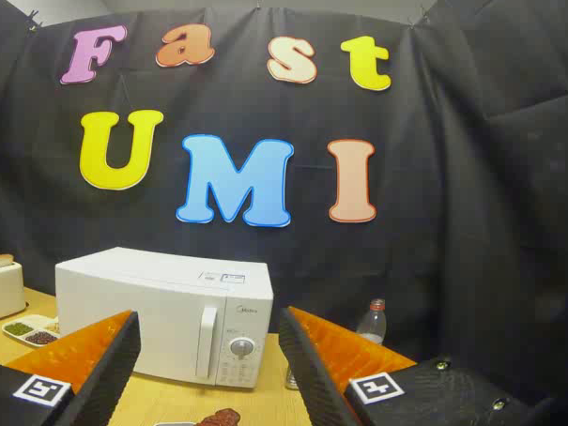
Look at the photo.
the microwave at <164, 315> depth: 17.4 inches
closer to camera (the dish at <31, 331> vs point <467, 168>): the dish at <31, 331>
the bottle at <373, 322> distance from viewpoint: 20.9 inches
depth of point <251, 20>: 39.1 inches
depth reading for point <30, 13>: 31.4 inches
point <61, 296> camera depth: 16.7 inches
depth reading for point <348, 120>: 38.9 inches
